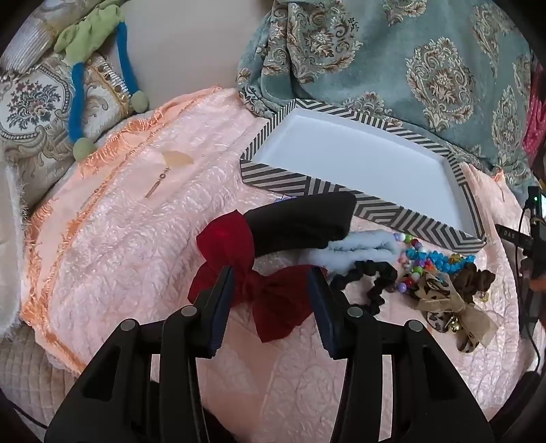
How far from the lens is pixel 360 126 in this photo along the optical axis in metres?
0.338

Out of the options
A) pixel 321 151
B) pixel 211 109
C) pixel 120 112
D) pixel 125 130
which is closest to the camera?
pixel 321 151

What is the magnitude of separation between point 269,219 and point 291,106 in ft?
0.919

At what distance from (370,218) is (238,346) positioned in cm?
18.3

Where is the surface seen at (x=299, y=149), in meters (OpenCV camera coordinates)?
(0.043, -0.111, 0.298)

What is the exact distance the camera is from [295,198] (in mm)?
158

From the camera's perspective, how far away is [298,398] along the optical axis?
0.113m

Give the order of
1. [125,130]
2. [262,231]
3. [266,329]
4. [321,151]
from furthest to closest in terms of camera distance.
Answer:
1. [125,130]
2. [321,151]
3. [262,231]
4. [266,329]

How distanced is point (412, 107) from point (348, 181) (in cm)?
29.5

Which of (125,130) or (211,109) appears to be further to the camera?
(211,109)

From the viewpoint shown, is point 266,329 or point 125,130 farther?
point 125,130

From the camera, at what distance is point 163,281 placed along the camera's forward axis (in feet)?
0.517

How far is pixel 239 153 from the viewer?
0.845 ft

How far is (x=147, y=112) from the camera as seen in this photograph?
532 mm

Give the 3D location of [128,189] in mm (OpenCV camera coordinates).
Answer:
(-197, -47, 242)

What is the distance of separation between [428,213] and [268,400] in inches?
11.03

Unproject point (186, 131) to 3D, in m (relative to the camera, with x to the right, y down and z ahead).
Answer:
(-0.151, -0.166, 0.335)

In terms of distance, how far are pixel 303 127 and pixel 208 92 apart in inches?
12.17

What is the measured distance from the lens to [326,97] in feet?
1.248

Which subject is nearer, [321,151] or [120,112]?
[321,151]

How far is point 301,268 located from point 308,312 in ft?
0.109

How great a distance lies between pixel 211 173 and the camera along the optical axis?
223mm

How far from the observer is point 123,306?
0.467 feet
